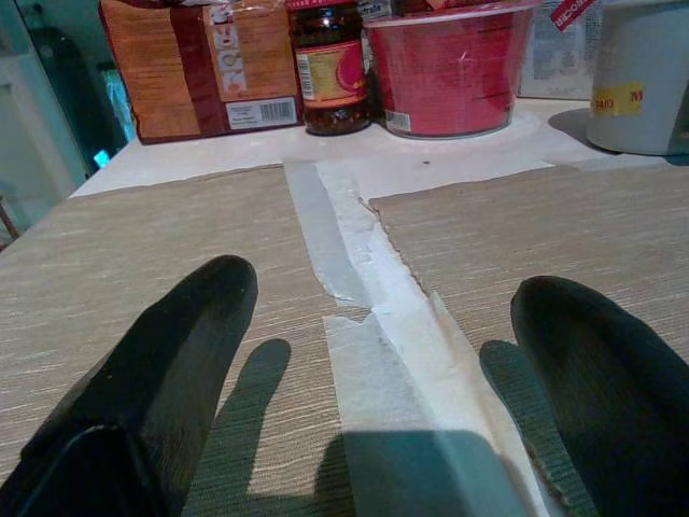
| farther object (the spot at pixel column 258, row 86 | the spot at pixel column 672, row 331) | the spot at pixel column 258, row 86 |
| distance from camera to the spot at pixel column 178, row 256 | 215 mm |
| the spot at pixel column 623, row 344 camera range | 70 mm |
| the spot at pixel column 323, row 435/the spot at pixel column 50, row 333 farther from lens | the spot at pixel column 50, row 333 |
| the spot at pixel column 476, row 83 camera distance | 310 mm |
